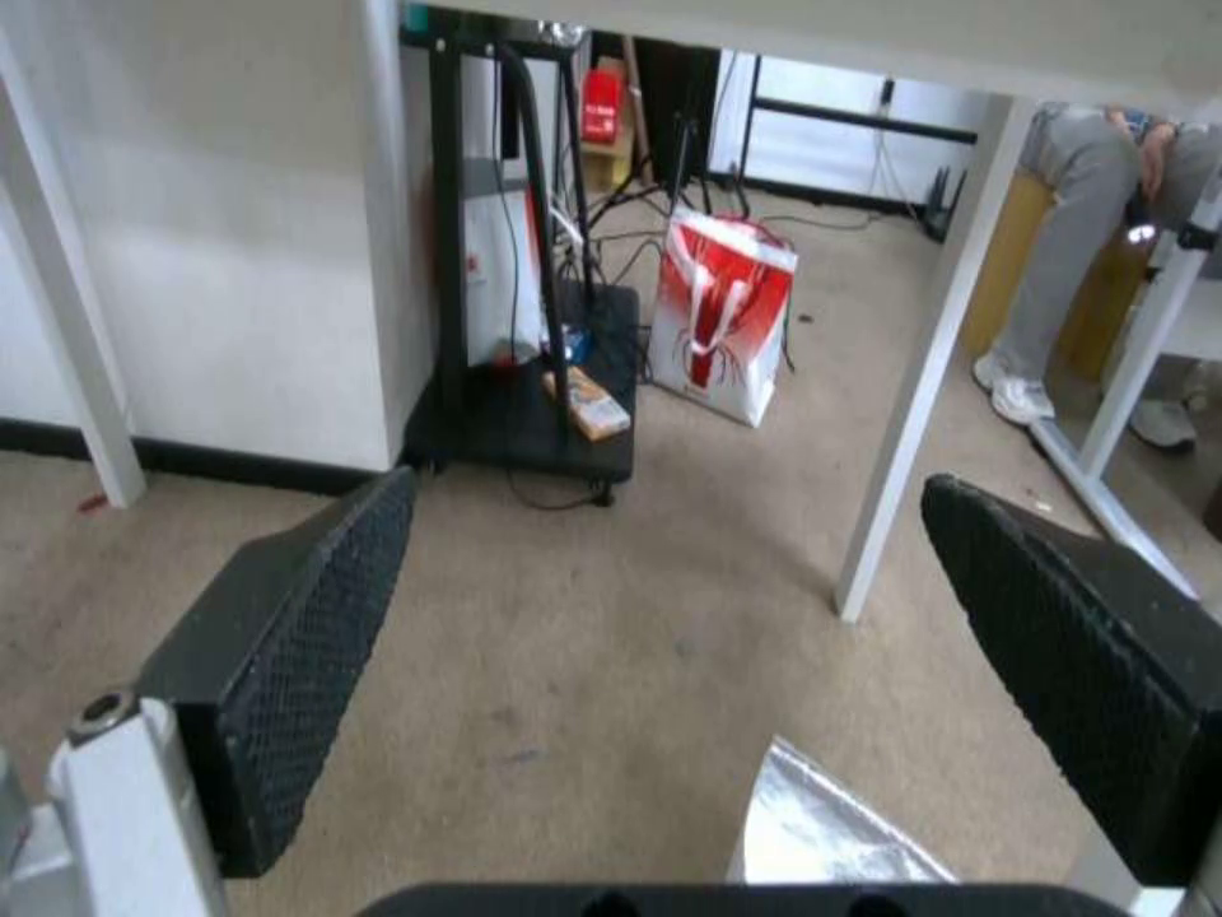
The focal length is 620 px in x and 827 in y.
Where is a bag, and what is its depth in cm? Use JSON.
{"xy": [727, 271], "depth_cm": 130.8}
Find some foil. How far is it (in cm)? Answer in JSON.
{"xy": [808, 836], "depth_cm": 46.9}
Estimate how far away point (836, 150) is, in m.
2.759
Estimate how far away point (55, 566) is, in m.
0.918
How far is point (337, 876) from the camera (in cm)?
66.6
